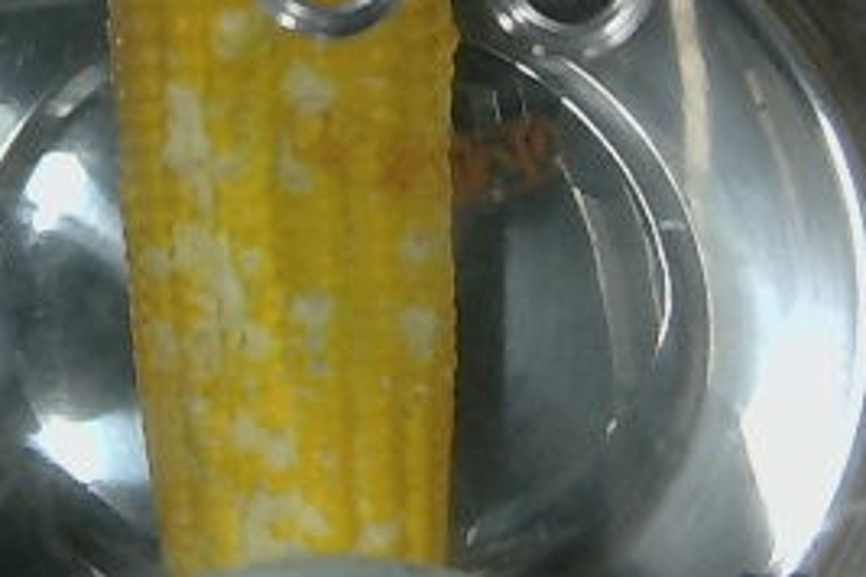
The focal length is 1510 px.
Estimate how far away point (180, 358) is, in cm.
22.2
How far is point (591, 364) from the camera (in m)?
0.275
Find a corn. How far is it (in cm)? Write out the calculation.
Position in the image: (283, 153)
Endpoints: (125, 226), (449, 208)
Size in the image = √((449 - 125)² + (226 - 208)²) = 324 px
Physical size ≈ 4.8 cm
Depth = focal length × physical size / size in the image = 1510 × 4.8 / 324 = 22.4 cm
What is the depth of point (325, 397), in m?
0.215
